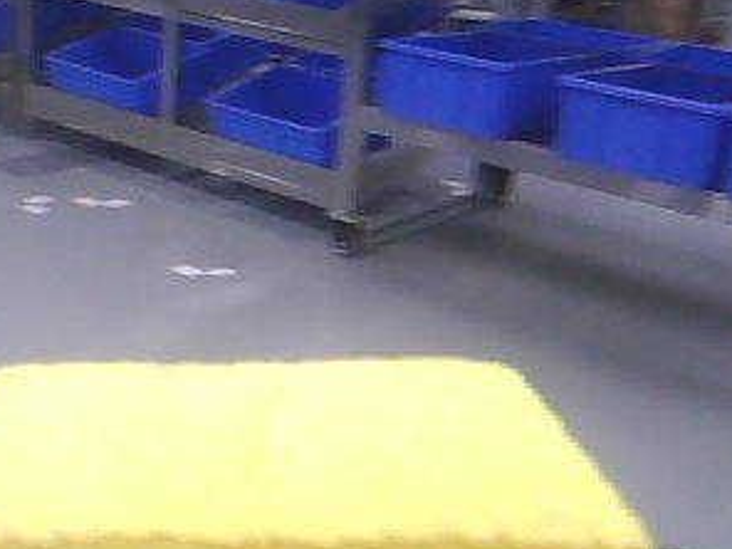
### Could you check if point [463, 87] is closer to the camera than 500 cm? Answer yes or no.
Yes.

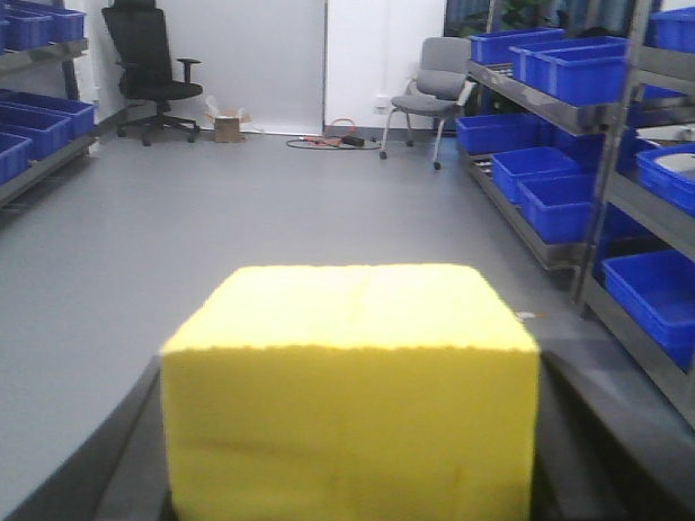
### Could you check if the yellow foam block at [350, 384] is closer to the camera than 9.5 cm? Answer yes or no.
Yes.

